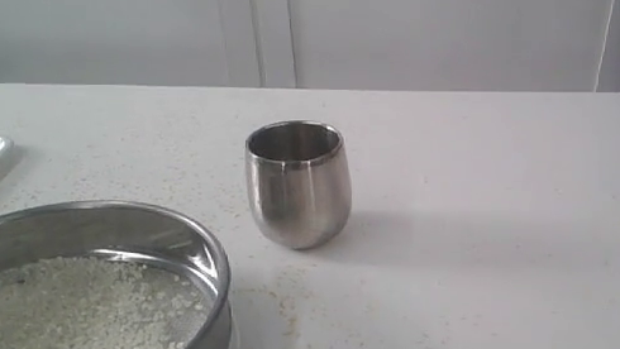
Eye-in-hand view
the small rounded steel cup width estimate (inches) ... 2.8
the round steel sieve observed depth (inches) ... 14.9
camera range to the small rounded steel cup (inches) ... 16.2
